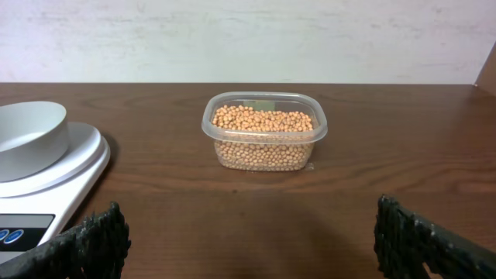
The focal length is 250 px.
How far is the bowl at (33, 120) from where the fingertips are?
Approx. 374 mm
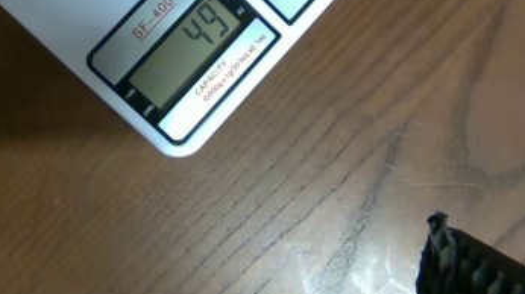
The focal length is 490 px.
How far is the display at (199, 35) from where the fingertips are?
Approx. 130 mm
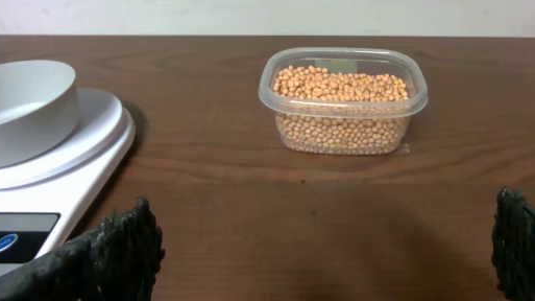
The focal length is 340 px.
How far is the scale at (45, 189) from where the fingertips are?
Approx. 292 mm
